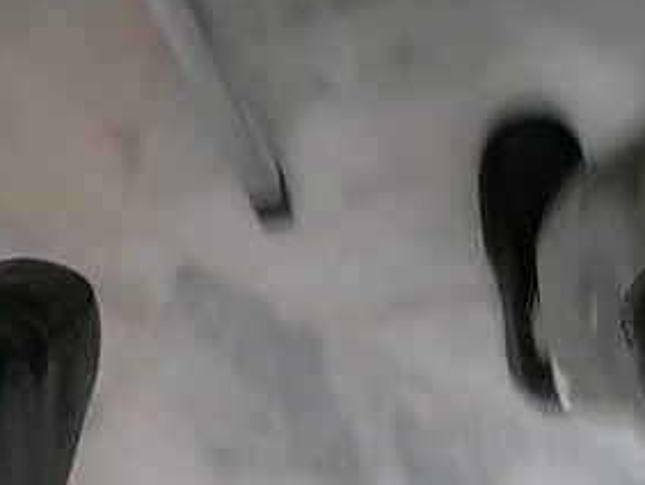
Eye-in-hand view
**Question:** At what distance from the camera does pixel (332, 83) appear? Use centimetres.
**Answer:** About 59.3 centimetres.

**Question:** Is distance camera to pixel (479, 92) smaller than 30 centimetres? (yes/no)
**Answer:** No

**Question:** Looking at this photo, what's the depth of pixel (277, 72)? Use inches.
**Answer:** Around 23.4 inches.

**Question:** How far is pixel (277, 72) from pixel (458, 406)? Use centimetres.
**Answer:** Close to 24.8 centimetres.

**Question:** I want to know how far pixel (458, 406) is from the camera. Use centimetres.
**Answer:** 61.2 centimetres or so.

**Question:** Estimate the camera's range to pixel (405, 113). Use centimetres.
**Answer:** It's roughly 59.2 centimetres from the lens.

